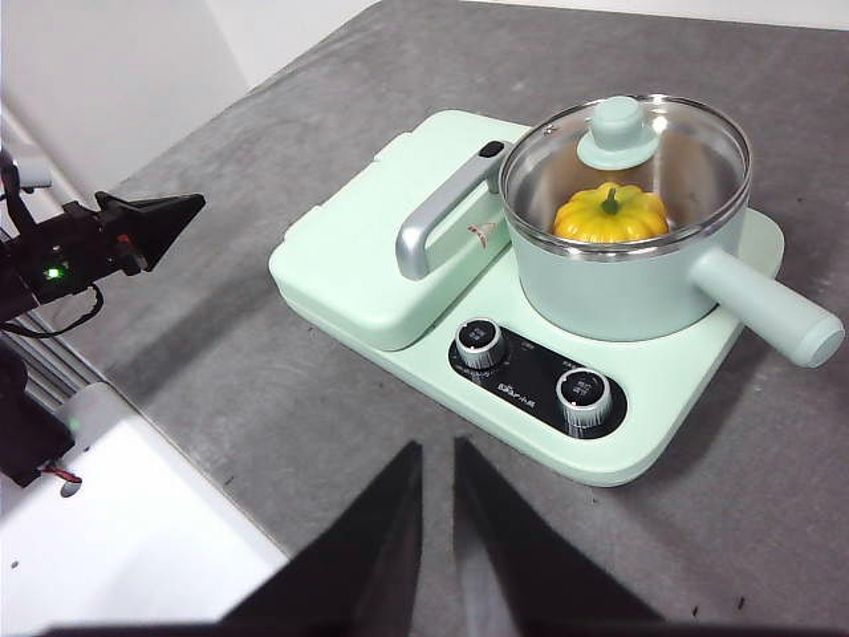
Which would turn out longer in real life, the knob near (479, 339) or the lid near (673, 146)? Format: JSON
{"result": "lid"}
In the photo, is the lid right or left of the knob? Format: JSON
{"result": "right"}
Does the knob appear to the left or to the right of the yellow pumpkin in the frame? Format: JSON
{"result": "left"}
